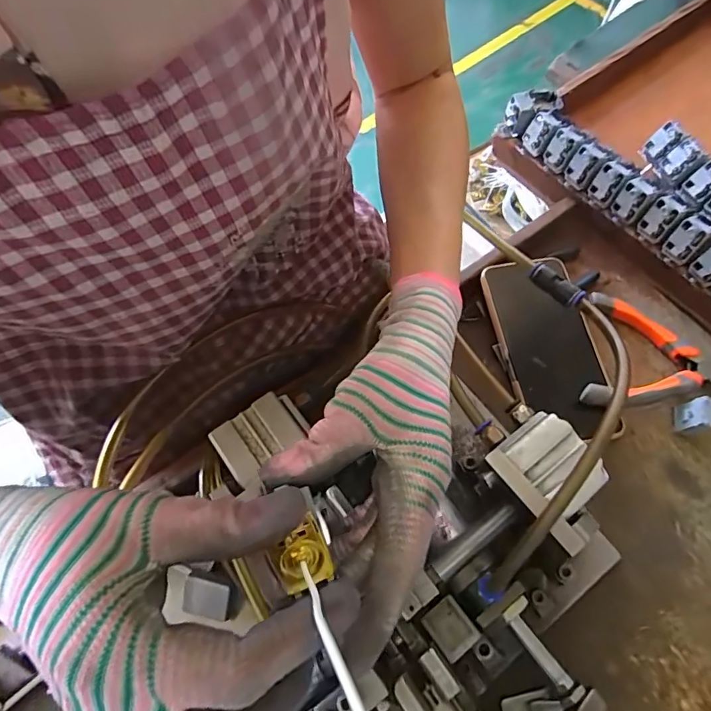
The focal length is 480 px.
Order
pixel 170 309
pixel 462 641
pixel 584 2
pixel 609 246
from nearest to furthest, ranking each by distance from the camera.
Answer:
pixel 170 309 < pixel 462 641 < pixel 609 246 < pixel 584 2

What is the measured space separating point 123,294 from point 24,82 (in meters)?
0.10

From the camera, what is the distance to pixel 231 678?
153mm

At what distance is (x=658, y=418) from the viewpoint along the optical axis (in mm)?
364

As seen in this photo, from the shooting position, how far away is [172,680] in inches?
5.99

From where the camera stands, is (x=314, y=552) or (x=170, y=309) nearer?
(x=314, y=552)

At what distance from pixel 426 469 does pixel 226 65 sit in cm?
18.0

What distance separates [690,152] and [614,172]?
0.222ft

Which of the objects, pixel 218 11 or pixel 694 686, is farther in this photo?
pixel 694 686

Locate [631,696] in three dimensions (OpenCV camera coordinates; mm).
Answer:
(179, 221, 290)

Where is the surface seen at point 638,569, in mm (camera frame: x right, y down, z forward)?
(202, 153, 321)

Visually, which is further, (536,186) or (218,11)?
(536,186)

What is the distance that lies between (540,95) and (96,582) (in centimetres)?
52.1

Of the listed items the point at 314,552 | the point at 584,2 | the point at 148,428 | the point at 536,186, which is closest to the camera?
the point at 314,552

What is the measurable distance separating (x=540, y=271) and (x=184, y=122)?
224 millimetres

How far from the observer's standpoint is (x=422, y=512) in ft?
0.69

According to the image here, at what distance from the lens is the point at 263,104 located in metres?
0.20

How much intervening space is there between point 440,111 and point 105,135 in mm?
224

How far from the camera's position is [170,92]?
0.18 meters

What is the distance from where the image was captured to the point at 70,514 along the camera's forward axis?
0.618 ft

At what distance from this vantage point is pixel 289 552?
0.688 feet

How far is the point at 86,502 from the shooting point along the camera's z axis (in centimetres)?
19.4

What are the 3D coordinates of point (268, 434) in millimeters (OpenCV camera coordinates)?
(-57, 54, 330)
